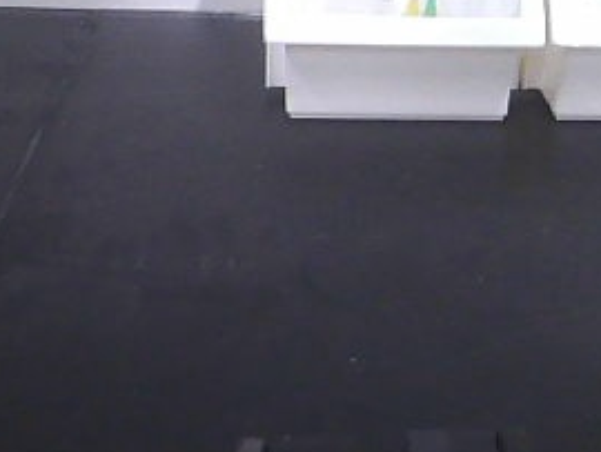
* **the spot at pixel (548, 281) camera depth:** 18.8 inches
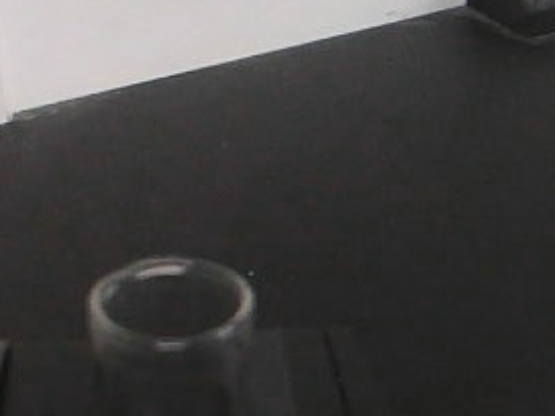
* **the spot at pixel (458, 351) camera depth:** 21.3 inches
